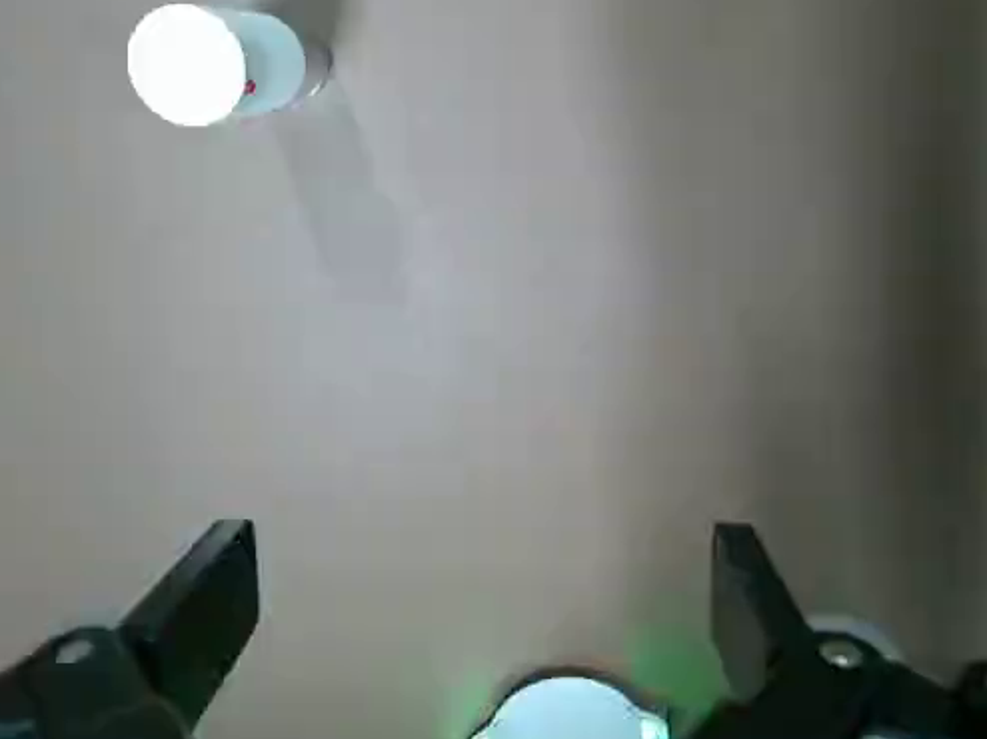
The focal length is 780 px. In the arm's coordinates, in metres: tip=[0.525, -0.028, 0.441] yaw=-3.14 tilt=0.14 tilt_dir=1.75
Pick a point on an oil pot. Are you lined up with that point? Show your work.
Oil pot: at (188, 66)
Going straight down, the gripper lands at: (515, 197)
Error right in the image: about -0.159 m
Error up in the image: about 0.095 m
Image right, in the arm's axes = (cos(yaw), sin(yaw)) = (cos(-3.14), sin(-3.14)) = (-1.000, -0.002)
Image up, in the arm's axes = (-sin(yaw), cos(yaw)) = (0.002, -1.000)
Move = error right * image right + error up * image up = -0.159 * (-1.000, -0.002) + 0.095 * (0.002, -1.000) = (0.159, -0.095) m
Goal = tip + move = (0.525, -0.028) + (0.159, -0.095) = (0.684, -0.123) m
Distance to move = sqrt(0.159^2 + (-0.095)^2) = 0.185 m
Lined up (within 0.02 m)? 0.185 >= 0.02, so no
